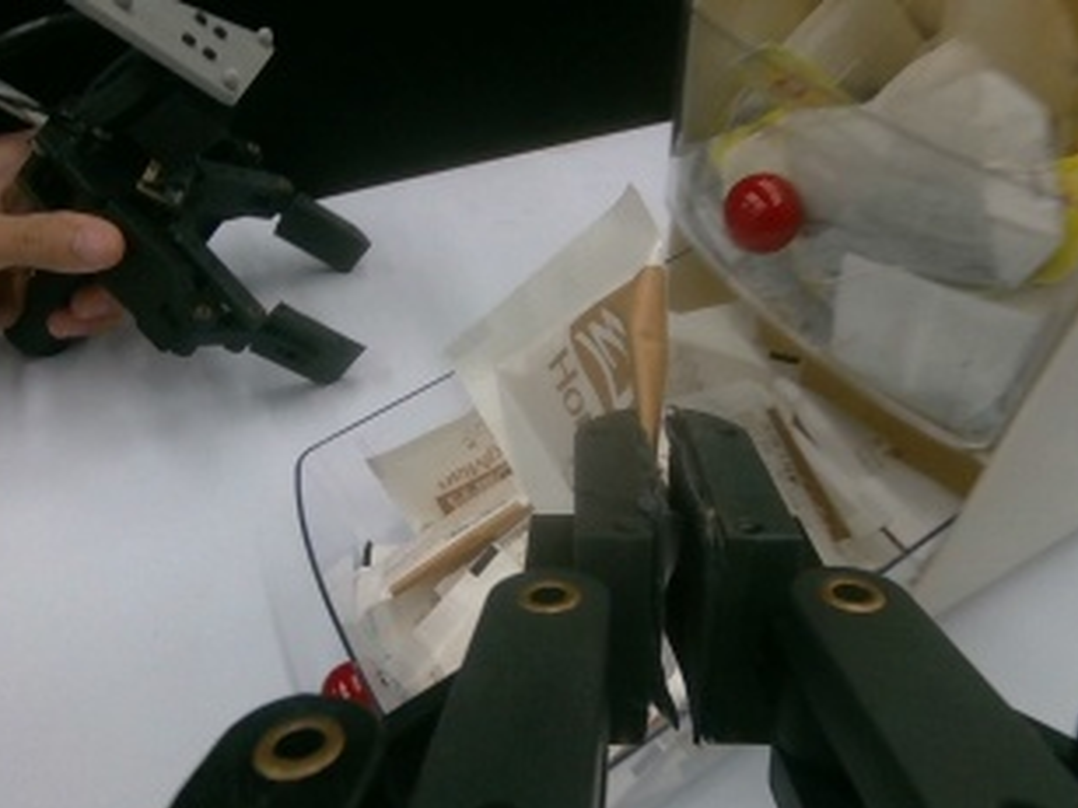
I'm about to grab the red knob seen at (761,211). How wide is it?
0.017 metres.
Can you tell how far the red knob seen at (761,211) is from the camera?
0.160 metres.
